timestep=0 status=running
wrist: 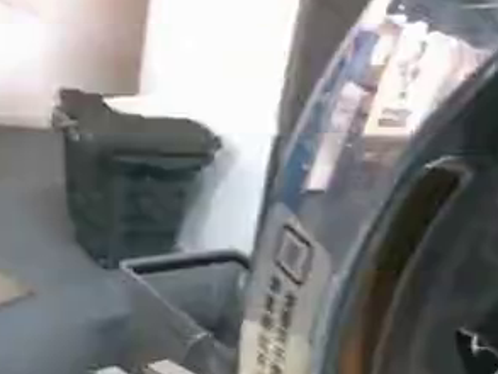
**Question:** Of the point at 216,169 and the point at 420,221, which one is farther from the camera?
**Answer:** The point at 216,169 is further.

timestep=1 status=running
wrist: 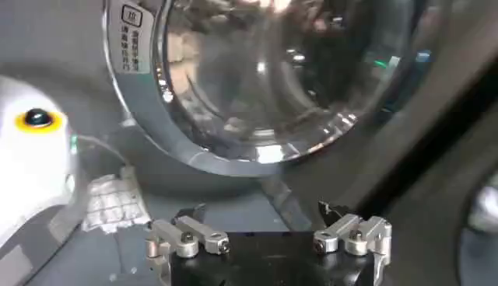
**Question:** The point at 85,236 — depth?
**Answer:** Approximately 47.0 cm.

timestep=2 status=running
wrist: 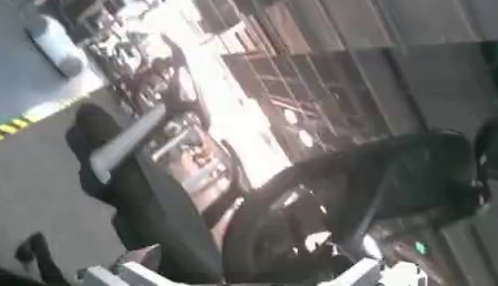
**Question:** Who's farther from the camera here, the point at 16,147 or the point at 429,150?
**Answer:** the point at 16,147

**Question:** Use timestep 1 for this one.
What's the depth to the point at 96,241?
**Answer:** Depth: 47.1 cm.

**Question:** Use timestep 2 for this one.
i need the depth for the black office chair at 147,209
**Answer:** It's 69.5 cm away.

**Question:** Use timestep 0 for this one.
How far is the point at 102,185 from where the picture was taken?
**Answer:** 159.7 cm from the camera.

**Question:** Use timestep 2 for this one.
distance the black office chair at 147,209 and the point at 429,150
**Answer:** Best guess: 51.8 cm.

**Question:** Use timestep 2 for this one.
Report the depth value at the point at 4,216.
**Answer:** 109.6 cm from the camera.

